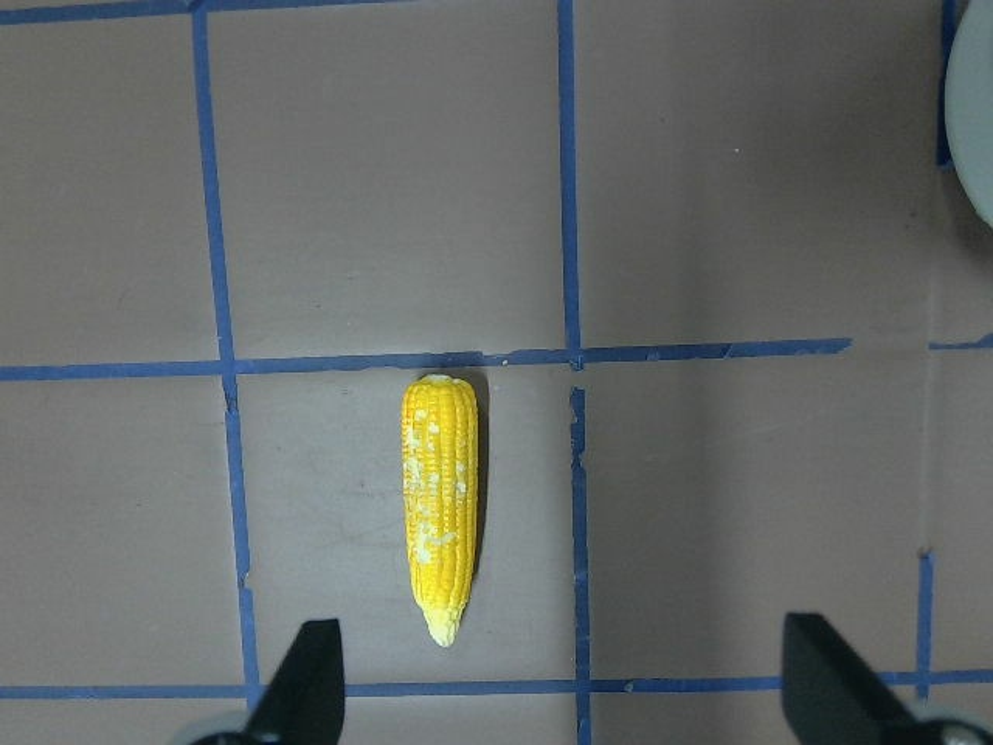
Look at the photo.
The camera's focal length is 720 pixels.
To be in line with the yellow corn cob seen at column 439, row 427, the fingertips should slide 5.2cm left.
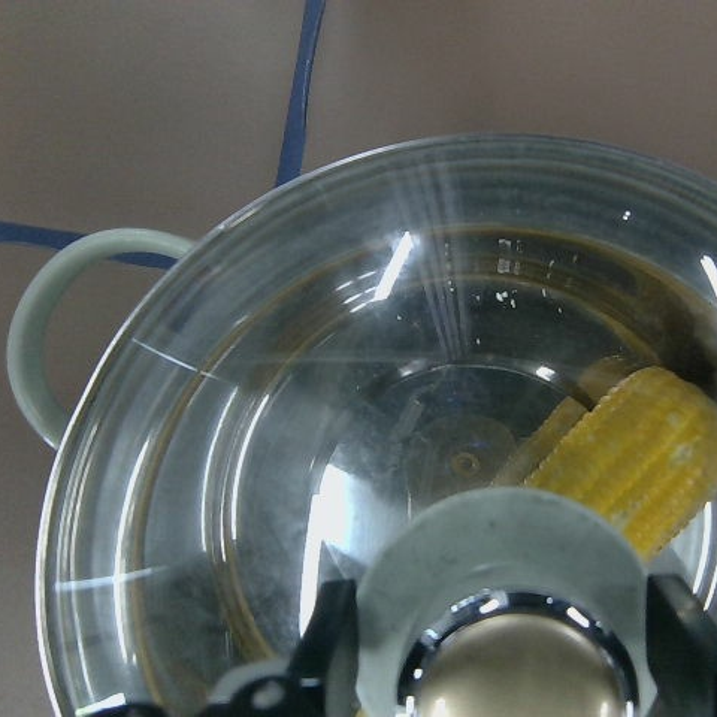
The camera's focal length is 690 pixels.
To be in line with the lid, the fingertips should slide 5.0cm left.
